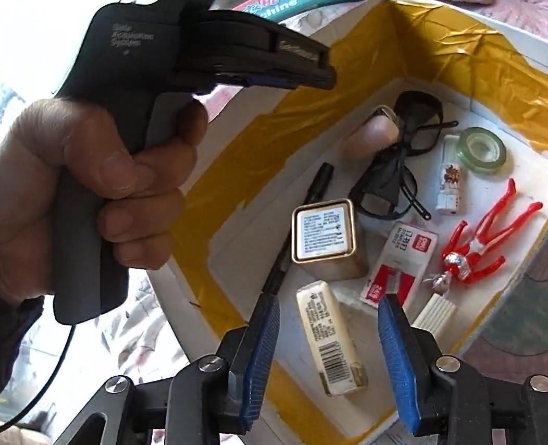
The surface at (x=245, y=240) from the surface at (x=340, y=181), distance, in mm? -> approx. 110 millimeters
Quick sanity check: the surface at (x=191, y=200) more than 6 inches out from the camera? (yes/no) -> yes
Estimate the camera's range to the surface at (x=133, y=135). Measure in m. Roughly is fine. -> approx. 0.13 meters
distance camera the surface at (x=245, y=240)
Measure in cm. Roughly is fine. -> approx. 32 centimeters
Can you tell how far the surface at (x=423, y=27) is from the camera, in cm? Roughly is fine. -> approx. 24 centimeters
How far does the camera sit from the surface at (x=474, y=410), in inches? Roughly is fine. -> approx. 2 inches
